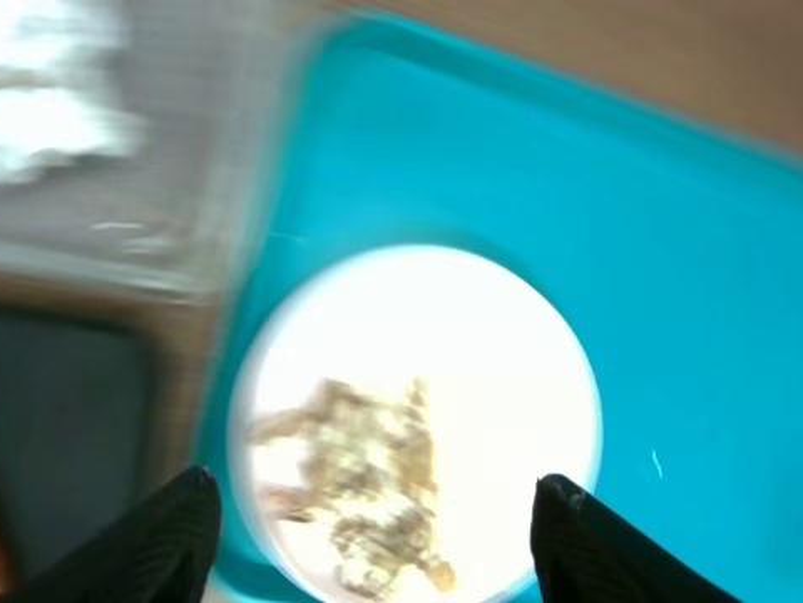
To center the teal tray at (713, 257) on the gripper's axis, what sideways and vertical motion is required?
The gripper should go 20.7 centimeters right and 4.9 centimeters down.

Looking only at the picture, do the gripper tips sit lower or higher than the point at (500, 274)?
In the picture, the gripper tips appear lower than the point at (500, 274).

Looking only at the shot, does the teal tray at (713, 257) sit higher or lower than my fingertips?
In the shot, the teal tray at (713, 257) appears higher than the fingertips.

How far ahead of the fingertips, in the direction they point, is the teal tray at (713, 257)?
Something like 24.0 centimeters.

